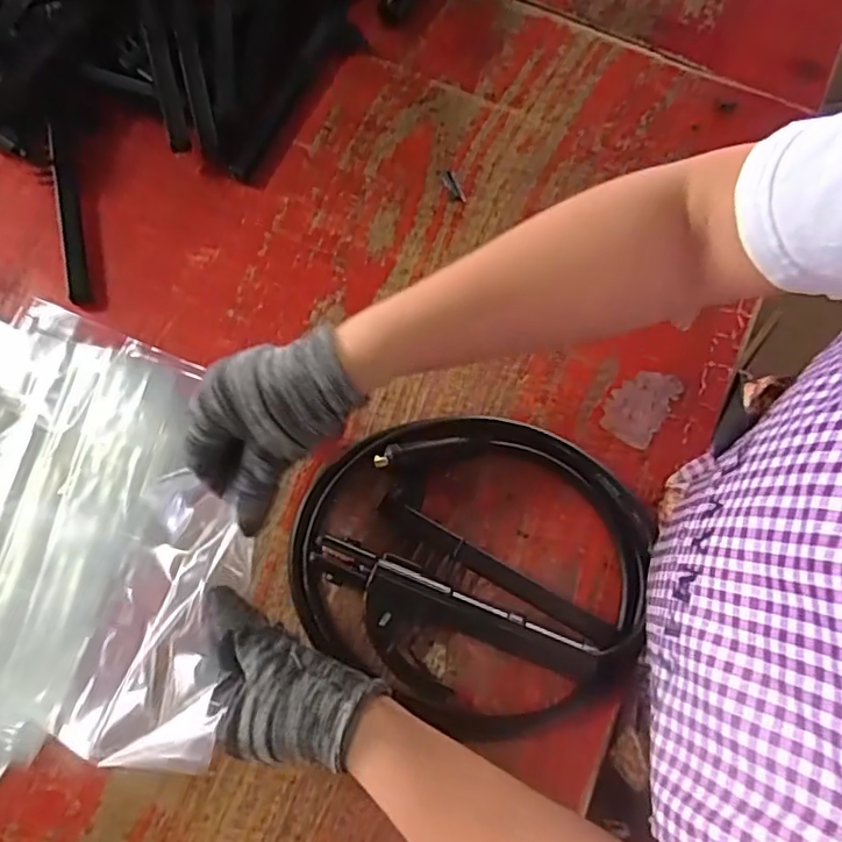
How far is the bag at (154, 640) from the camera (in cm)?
39.6
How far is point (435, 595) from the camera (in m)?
0.440
